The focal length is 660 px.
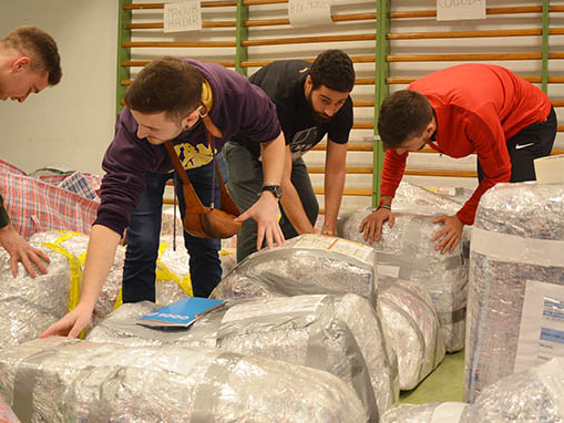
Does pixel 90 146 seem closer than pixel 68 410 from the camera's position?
No

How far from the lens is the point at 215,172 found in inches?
73.9

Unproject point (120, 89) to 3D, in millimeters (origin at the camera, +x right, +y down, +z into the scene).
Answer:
(-1091, -825, 4415)

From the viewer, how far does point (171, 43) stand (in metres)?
4.34

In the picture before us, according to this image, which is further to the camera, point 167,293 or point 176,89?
point 167,293

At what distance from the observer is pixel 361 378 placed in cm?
122

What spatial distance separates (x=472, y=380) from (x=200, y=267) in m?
0.96

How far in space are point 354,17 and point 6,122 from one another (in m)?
2.68

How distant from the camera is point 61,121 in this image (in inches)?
183

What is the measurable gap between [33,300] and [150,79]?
60cm

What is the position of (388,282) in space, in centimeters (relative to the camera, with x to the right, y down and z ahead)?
(34, 23, 216)

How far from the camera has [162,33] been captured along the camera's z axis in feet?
14.7

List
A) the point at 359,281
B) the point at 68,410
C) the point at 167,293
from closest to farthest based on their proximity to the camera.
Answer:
the point at 68,410
the point at 359,281
the point at 167,293

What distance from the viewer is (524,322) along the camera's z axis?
117cm

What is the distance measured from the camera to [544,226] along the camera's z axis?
1150 millimetres

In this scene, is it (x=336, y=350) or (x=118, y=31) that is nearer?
(x=336, y=350)

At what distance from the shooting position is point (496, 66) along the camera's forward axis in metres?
2.49

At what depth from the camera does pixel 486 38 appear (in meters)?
3.76

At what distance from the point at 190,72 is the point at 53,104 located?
3591mm

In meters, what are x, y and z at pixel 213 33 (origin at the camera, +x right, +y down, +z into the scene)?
(-0.46, -1.18, 4.36)

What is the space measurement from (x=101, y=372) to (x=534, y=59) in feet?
10.8

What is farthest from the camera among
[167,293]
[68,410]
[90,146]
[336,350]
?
[90,146]

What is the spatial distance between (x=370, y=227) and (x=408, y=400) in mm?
674
